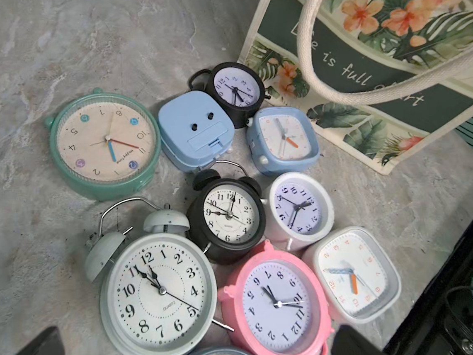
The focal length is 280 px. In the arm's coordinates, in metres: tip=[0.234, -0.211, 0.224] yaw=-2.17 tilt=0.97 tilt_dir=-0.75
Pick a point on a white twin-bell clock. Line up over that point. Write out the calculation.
White twin-bell clock: at (158, 295)
Going straight down, the gripper lands at: (156, 333)
Error right in the image ≈ 0.000 m
Error up in the image ≈ 0.029 m
Image right, in the arm's axes = (cos(yaw), sin(yaw)) = (cos(-2.17), sin(-2.17)) = (-0.564, -0.826)
Image up, in the arm's axes = (-sin(yaw), cos(yaw)) = (0.826, -0.564)
Move = error right × image right + error up × image up = 0.000 × (-0.564, -0.826) + 0.029 × (0.826, -0.564) = (0.024, -0.016) m
Target = tip + move = (0.234, -0.211) + (0.024, -0.016) = (0.258, -0.227) m
Length of the move = √(0.024² + (-0.016)²) = 0.029 m
Lined up already (within 0.02 m)? 0.029 ≥ 0.02, so no
